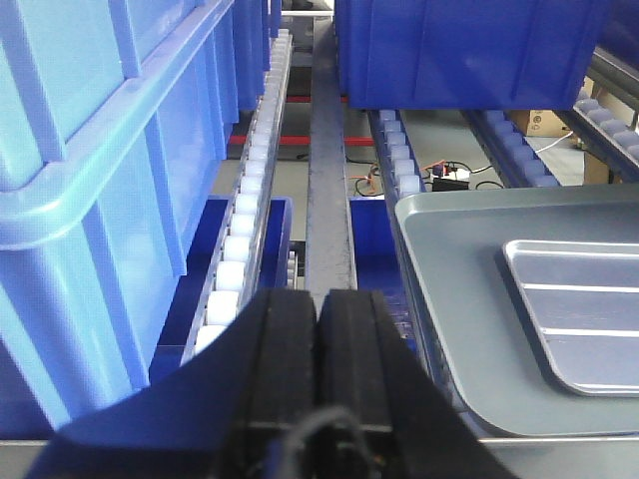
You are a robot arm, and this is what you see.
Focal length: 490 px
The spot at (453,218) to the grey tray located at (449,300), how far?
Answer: 113 mm
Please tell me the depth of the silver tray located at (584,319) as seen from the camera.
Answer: 341 mm
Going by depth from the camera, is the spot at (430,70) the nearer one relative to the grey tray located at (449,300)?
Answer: no
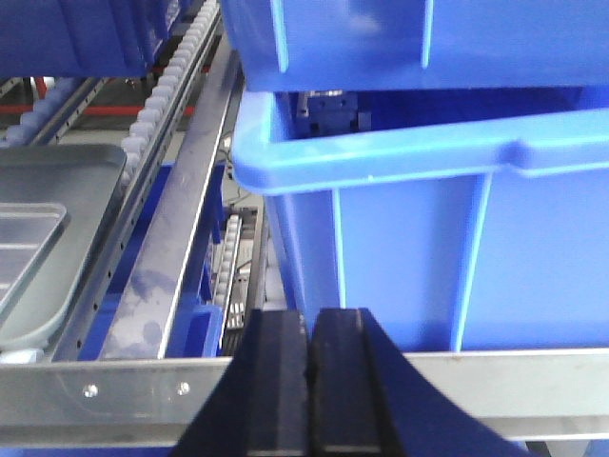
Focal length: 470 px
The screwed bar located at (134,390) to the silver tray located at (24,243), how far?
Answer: 165 mm
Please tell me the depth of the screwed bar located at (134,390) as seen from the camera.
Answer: 283 mm
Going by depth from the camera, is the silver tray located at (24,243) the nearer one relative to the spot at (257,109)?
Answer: no
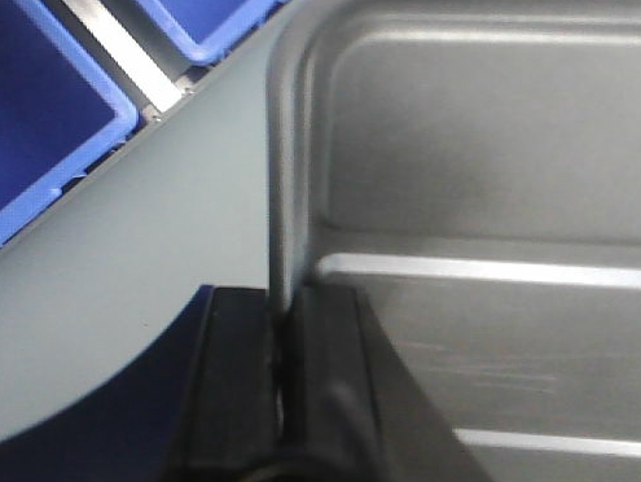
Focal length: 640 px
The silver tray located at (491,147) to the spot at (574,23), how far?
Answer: 24 mm
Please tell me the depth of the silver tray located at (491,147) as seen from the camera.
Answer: 116 mm
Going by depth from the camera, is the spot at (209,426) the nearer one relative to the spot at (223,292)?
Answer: yes
